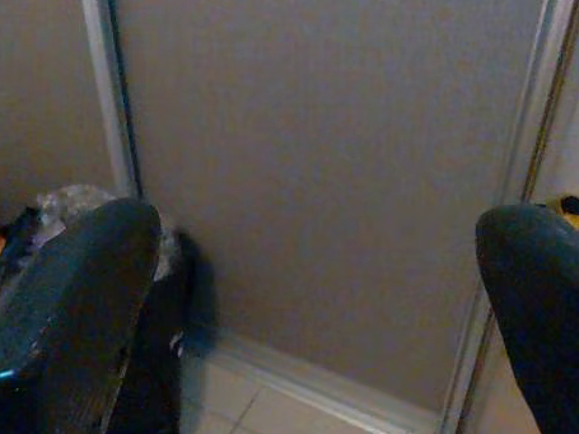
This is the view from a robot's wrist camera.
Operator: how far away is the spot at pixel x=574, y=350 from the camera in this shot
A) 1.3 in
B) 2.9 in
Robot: B
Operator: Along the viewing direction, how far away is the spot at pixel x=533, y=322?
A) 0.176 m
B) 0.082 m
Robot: B
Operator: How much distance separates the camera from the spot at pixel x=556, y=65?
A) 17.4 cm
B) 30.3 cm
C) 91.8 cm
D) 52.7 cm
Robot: D
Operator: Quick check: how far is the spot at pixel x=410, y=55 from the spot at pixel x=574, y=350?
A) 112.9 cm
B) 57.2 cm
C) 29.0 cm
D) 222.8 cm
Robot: B
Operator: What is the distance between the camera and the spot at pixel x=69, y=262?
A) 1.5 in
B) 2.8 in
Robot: B
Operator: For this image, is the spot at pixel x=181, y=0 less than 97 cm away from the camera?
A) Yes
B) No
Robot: A
